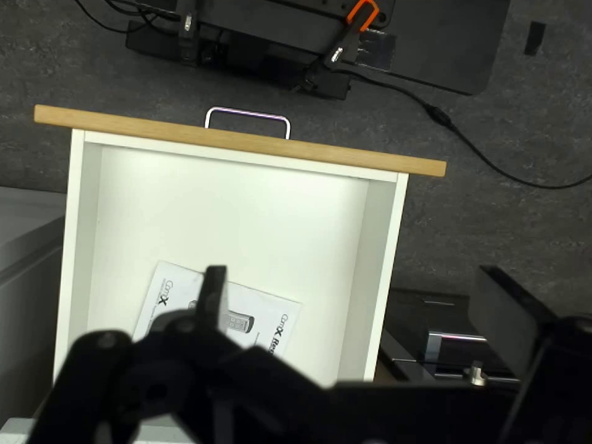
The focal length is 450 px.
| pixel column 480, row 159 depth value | 1506 mm. |
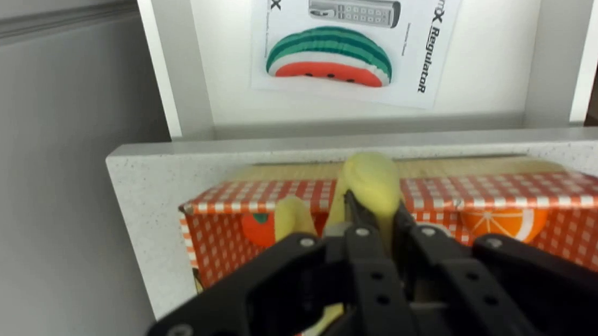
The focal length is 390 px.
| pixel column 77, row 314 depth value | 421 mm. |
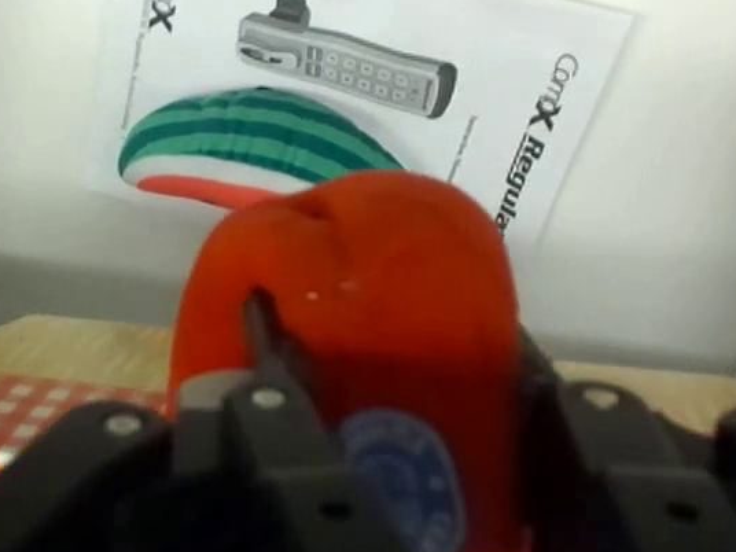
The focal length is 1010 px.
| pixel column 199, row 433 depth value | 128 mm. |
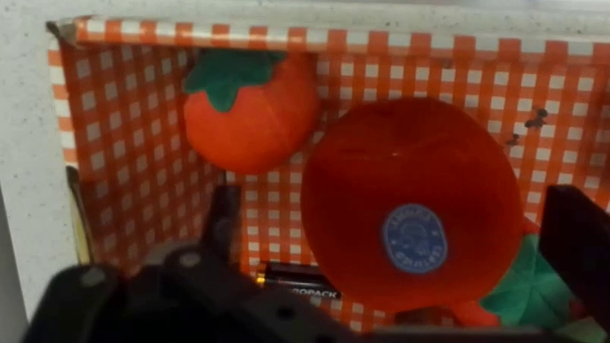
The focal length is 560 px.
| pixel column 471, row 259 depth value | 193 mm. |
